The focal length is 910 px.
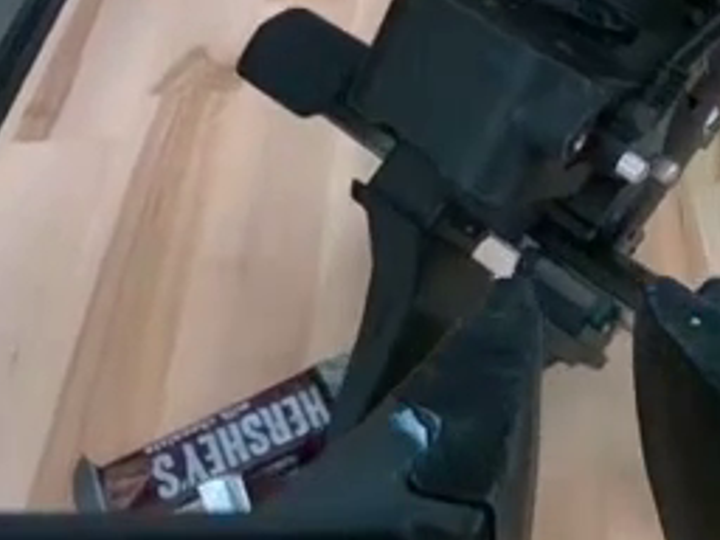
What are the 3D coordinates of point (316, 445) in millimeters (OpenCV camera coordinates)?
(-11, 50, 280)

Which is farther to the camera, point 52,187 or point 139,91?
point 139,91

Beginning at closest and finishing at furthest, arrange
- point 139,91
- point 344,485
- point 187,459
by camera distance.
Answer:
point 344,485
point 187,459
point 139,91

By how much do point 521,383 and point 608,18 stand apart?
140 mm

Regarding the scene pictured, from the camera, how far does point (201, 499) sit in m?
0.271

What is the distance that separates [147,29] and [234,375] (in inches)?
7.74

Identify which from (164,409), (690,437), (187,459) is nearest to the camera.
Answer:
(690,437)

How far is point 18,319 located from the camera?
1.092ft

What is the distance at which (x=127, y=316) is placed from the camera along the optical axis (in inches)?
12.84

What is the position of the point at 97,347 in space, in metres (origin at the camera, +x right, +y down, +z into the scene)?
(-0.083, 0.024, 0.321)

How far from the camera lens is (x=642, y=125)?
0.188 meters

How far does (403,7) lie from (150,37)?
256 mm

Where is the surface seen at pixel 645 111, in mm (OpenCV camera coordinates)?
(61, -34, 188)

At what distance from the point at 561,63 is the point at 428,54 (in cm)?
3.0

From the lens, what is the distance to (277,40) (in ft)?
0.856

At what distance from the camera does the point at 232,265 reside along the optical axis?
13.11 inches

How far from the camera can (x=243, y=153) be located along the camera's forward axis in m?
0.367

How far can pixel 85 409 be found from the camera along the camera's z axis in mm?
307

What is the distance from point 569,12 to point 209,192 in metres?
0.193

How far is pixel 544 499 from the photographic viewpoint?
261mm

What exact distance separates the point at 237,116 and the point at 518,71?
220mm

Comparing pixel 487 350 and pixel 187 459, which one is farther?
pixel 187 459
